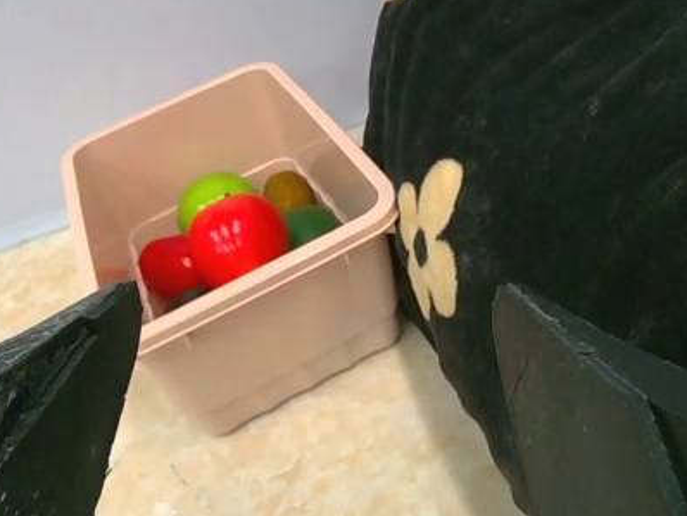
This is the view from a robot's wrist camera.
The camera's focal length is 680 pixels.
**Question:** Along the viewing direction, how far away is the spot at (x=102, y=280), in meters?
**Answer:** 0.466 meters

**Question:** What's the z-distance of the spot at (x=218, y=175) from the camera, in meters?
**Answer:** 0.631 meters

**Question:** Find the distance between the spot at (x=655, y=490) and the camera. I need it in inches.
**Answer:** 3.2 inches

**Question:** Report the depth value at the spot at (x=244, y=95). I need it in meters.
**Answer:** 0.633 meters

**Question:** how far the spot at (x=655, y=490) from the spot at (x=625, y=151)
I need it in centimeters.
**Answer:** 18.7 centimeters

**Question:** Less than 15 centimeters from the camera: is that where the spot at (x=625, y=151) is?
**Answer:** nope

